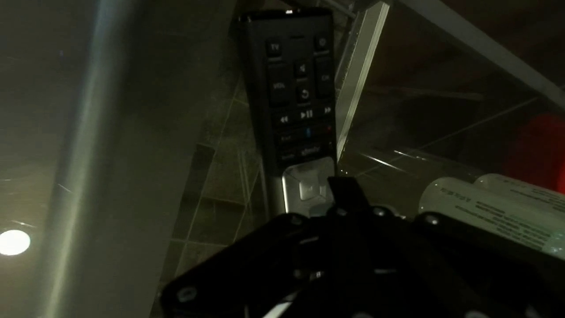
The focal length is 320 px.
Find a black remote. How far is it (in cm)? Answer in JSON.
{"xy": [285, 38], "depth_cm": 15.5}
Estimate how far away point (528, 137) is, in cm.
35.5
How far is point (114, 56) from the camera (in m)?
0.153
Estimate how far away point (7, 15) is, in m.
0.133
